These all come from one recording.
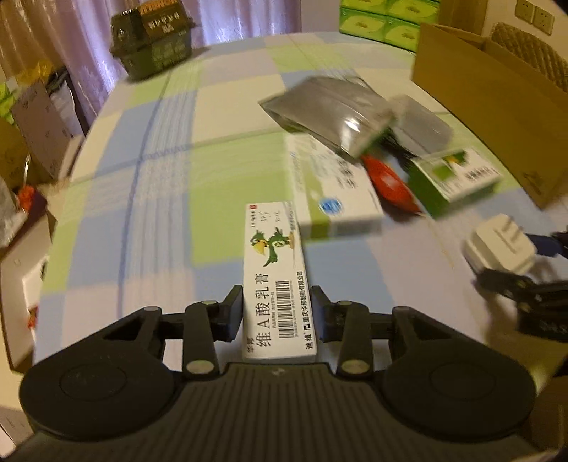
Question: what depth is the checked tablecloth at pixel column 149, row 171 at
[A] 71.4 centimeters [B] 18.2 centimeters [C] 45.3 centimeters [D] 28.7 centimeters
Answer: [D] 28.7 centimeters

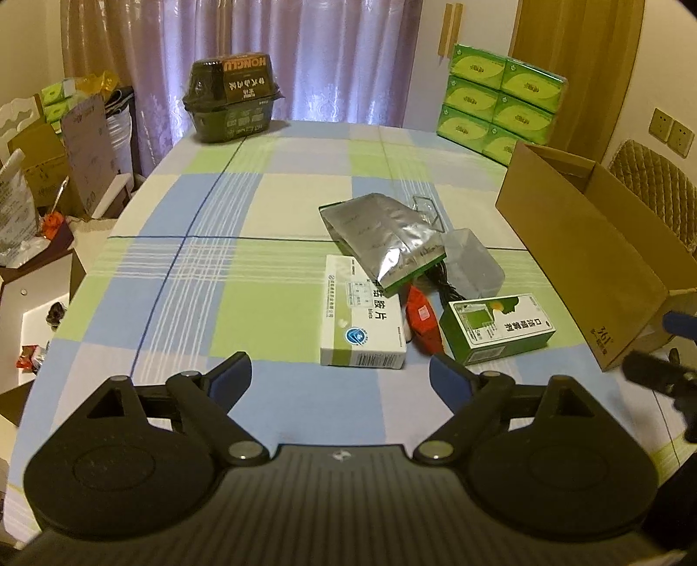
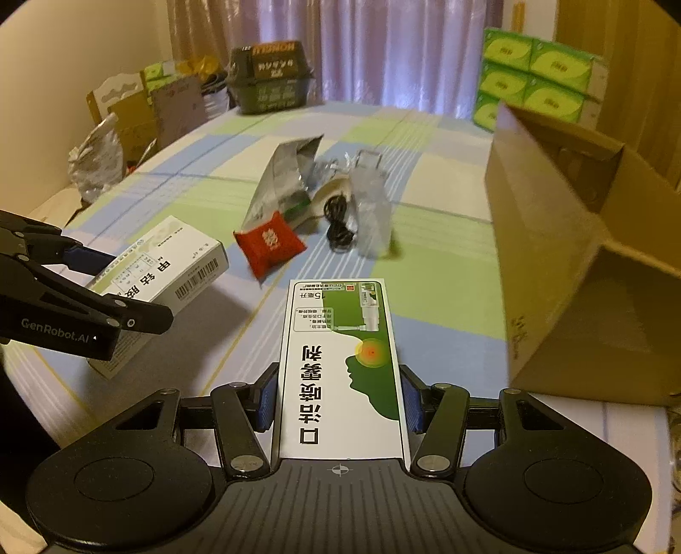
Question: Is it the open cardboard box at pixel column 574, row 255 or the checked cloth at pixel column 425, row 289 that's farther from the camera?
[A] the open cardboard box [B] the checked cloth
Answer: [B] the checked cloth

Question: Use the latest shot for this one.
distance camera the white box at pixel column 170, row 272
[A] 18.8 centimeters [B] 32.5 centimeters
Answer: [A] 18.8 centimeters

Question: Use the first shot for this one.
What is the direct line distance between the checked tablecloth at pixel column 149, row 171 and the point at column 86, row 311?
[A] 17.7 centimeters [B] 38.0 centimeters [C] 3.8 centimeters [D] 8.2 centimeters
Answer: [A] 17.7 centimeters

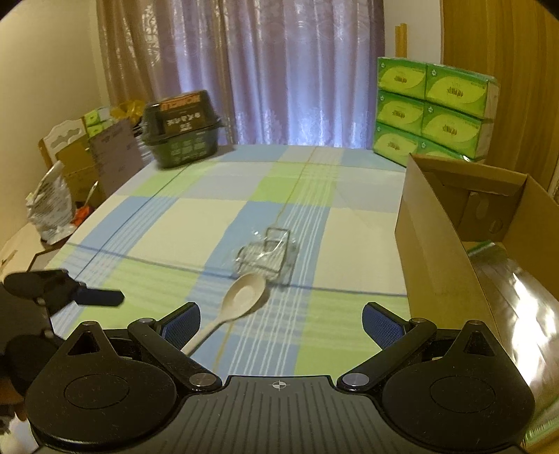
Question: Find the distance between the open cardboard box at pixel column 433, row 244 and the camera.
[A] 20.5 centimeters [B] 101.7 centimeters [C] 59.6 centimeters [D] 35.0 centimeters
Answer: [A] 20.5 centimeters

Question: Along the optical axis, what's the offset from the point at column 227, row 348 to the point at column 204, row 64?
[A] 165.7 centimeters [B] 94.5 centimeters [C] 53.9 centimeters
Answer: [B] 94.5 centimeters

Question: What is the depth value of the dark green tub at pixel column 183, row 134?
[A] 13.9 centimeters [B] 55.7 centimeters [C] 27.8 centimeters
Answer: [B] 55.7 centimeters

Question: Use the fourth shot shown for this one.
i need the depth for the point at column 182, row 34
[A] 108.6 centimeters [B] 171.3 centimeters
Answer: [A] 108.6 centimeters

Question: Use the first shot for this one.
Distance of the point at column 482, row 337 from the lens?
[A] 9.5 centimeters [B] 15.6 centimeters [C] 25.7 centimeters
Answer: [B] 15.6 centimeters

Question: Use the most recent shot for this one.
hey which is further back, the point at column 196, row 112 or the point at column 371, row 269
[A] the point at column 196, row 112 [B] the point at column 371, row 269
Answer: [A] the point at column 196, row 112

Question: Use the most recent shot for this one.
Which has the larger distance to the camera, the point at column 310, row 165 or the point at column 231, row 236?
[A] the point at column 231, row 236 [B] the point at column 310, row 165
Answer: [B] the point at column 310, row 165

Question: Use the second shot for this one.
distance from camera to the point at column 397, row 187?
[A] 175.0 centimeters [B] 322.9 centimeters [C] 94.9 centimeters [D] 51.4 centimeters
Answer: [D] 51.4 centimeters

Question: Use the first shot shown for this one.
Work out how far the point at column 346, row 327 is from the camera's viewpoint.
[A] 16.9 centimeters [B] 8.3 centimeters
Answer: [B] 8.3 centimeters

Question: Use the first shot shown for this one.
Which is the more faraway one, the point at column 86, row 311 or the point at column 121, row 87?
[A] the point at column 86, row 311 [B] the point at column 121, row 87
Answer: [B] the point at column 121, row 87

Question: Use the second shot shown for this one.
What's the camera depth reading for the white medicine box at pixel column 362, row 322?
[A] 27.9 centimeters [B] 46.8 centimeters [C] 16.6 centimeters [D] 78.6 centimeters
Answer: [A] 27.9 centimeters

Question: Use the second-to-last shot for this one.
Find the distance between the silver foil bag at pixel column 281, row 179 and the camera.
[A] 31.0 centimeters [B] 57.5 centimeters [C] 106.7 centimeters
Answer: [A] 31.0 centimeters

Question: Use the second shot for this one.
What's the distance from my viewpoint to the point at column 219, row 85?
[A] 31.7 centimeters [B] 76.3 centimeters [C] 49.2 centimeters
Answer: [C] 49.2 centimeters

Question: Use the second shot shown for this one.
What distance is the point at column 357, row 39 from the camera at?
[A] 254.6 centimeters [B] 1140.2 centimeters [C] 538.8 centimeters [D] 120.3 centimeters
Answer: [D] 120.3 centimeters

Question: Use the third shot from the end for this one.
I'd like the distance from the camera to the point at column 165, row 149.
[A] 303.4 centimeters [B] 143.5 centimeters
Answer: [B] 143.5 centimeters

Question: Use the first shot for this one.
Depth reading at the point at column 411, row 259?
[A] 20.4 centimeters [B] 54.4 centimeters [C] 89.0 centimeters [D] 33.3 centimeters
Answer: [A] 20.4 centimeters

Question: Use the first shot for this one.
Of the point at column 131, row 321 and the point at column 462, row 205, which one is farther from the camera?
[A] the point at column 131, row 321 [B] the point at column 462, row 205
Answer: [B] the point at column 462, row 205

